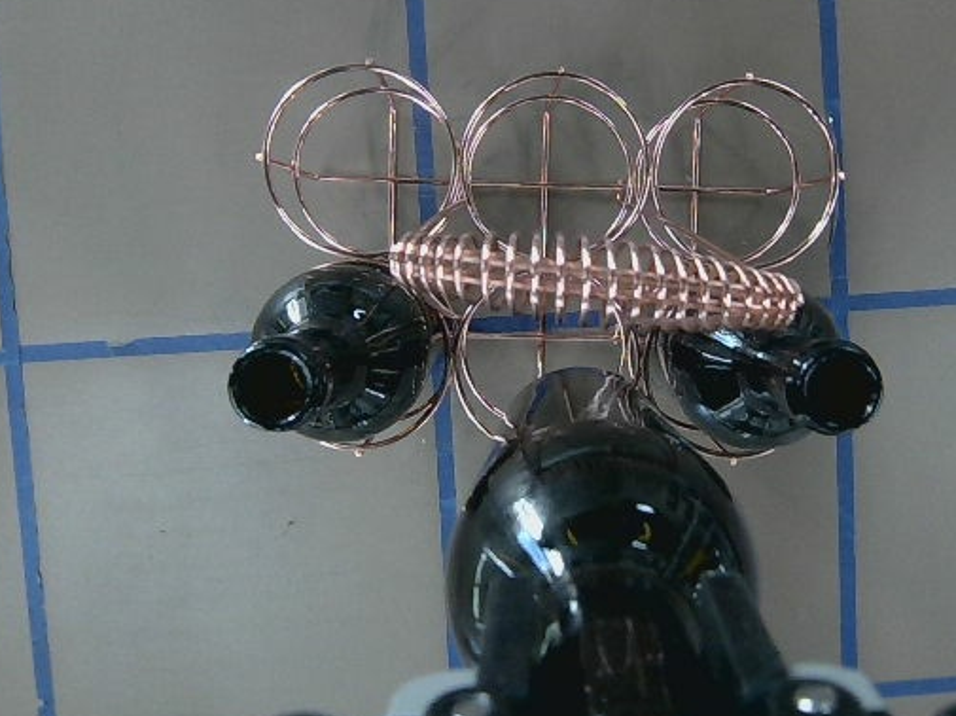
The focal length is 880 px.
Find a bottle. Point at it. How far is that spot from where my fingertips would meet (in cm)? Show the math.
Where the fingertips would meet: pixel (617, 628), depth ~ 16.0 cm
Bottle: pixel (330, 370), depth ~ 27.4 cm
Ahead = object depth - fingertip depth = 27.4 - 16.0 = 11.4 cm
Right of the fingertips ~ -8.2 cm
Down from the fingertips ~ -3.8 cm
Distance = sqrt(ahead**2 + right**2 + down**2) = sqrt(11.4**2 + (-8.2)**2 + (-3.8)**2) = 14.5 cm
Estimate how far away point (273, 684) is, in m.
0.521
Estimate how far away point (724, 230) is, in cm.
50.9
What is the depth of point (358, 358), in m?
0.308
